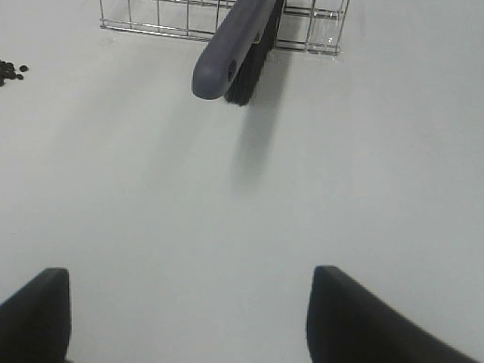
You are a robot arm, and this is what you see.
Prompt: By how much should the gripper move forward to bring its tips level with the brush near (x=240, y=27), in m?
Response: 0.275 metres

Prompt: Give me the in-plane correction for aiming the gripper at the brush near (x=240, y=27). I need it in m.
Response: 0.045 metres right, 0.053 metres up

